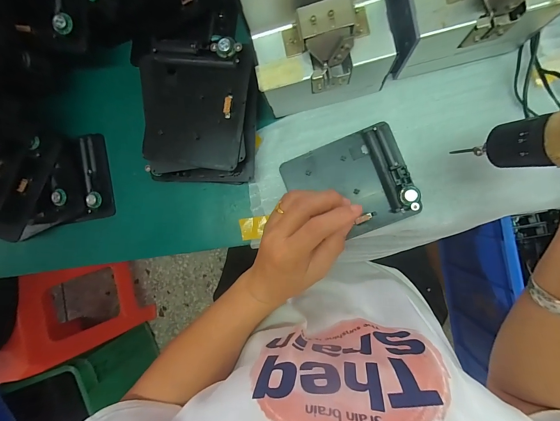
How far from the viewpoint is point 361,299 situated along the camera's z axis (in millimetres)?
315

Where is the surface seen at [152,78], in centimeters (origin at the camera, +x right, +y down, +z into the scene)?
(-13.9, -14.3, 29.7)

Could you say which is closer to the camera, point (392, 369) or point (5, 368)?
point (392, 369)

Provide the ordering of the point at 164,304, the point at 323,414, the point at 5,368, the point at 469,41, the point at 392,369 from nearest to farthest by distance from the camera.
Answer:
the point at 323,414
the point at 392,369
the point at 469,41
the point at 5,368
the point at 164,304

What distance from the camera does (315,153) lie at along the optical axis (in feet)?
1.05

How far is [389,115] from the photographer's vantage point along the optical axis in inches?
12.19

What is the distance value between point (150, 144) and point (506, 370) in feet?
1.41

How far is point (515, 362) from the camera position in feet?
0.84

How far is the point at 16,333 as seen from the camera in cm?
70.7

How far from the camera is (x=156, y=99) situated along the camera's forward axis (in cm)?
29.8

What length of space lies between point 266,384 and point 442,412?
0.355ft

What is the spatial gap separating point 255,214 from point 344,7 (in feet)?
0.72

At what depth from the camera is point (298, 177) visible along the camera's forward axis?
32.4 centimetres

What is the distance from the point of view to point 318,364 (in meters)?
0.20

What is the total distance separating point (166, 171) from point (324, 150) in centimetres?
18.2

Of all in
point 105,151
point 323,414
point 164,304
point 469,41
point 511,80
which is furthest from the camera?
point 164,304

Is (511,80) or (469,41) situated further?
(511,80)

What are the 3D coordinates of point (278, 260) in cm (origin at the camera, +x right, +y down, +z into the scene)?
(-0.1, 4.5, 24.8)

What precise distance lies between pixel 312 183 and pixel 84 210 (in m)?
0.29

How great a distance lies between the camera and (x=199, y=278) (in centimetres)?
111.4

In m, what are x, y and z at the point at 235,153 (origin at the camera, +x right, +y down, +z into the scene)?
(-0.047, -0.060, 0.289)

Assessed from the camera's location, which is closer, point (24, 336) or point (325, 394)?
point (325, 394)

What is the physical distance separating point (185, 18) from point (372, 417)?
1.372 ft
